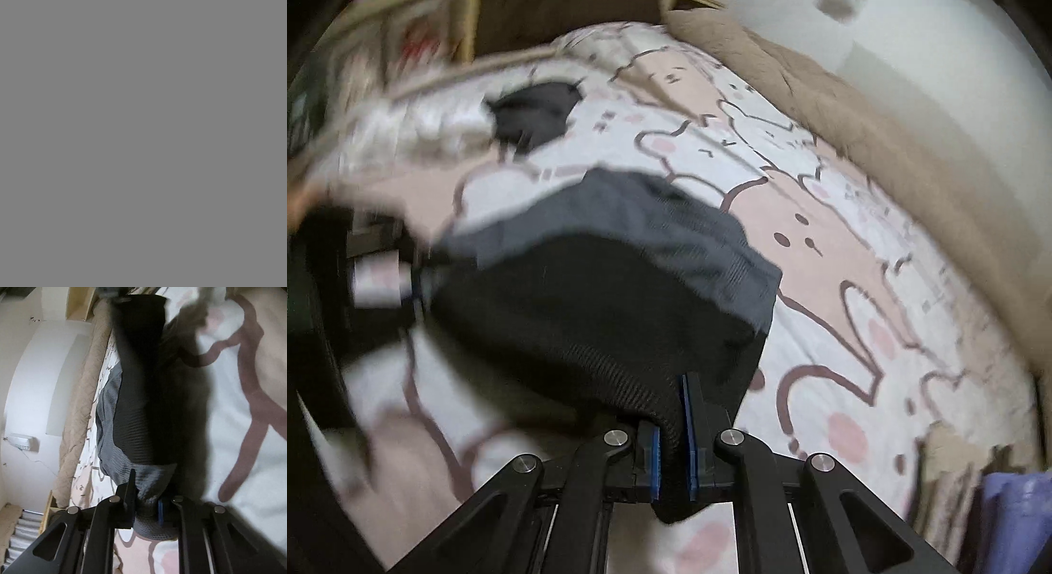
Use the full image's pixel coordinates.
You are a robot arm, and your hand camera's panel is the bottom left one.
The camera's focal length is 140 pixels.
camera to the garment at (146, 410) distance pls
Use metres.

around 0.089m

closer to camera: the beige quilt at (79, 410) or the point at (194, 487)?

the point at (194, 487)

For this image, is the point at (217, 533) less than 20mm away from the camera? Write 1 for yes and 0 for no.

0

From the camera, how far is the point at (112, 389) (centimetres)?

around 22.3cm

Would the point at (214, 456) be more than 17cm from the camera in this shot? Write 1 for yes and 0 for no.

0

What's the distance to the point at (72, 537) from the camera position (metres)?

around 0.043m

